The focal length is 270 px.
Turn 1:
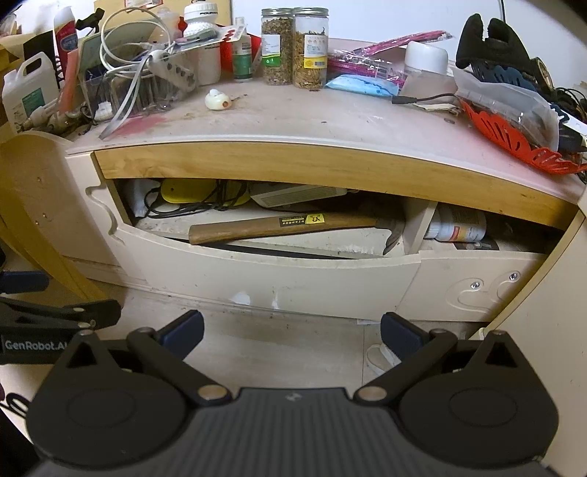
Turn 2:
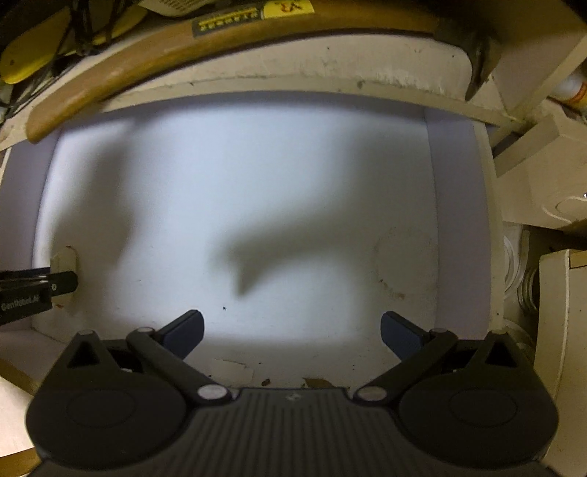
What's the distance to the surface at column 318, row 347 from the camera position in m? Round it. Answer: 0.19
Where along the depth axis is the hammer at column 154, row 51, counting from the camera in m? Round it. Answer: 0.11
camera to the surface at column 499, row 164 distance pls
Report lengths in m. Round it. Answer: 0.14
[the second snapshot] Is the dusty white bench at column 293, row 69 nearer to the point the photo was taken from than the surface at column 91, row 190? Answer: Yes
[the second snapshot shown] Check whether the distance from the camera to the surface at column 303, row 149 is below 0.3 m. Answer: Yes
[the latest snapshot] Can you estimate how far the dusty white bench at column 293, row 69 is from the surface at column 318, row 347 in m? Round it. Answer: 0.18
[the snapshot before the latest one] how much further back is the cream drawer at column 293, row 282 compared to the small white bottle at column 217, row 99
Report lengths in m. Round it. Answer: 0.08
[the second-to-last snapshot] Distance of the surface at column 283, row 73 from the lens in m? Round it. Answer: 0.41
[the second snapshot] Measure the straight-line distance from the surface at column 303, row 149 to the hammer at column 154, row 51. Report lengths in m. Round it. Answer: 0.14
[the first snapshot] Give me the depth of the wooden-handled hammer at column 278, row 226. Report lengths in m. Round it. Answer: 0.40
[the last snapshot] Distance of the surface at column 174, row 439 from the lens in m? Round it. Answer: 0.04
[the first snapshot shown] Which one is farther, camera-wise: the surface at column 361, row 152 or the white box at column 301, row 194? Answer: white box at column 301, row 194
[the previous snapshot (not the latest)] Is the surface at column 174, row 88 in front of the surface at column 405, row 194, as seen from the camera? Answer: No
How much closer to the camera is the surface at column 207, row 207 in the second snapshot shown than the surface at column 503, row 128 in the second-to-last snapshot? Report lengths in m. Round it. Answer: 0.03
